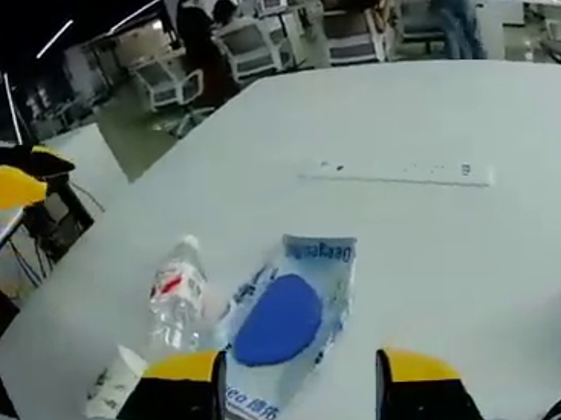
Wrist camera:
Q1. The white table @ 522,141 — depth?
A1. 0.411 m.

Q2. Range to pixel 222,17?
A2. 2.459 m.

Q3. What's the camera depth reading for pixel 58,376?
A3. 0.327 m.

